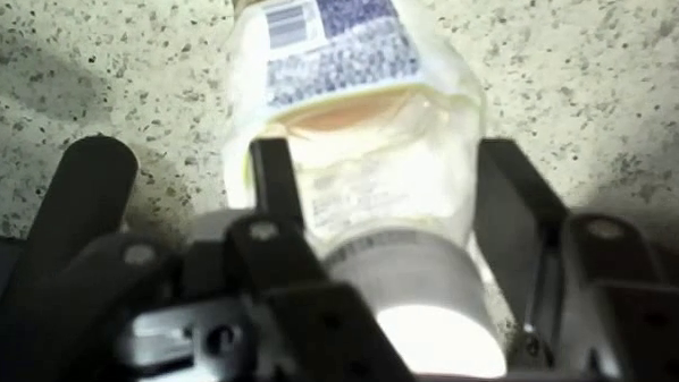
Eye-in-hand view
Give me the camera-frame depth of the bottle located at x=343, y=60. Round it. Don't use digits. Twenty-one centimetres.
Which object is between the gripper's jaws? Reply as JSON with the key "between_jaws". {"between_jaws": "plastic bottle"}
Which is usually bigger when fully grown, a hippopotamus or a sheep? A hippopotamus
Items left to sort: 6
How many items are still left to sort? 6 items
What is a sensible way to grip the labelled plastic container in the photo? Hold it gently but firmly around its sides, so it doesn't slip or get crushed.
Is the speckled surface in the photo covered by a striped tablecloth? No, the speckled surface is bare, with no striped tablecloth on it.
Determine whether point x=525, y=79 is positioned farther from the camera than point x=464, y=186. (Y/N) Y.
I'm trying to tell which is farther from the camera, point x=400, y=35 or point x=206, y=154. Point x=206, y=154.
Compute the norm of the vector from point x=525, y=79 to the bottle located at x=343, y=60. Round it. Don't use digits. Twenty-one centimetres.
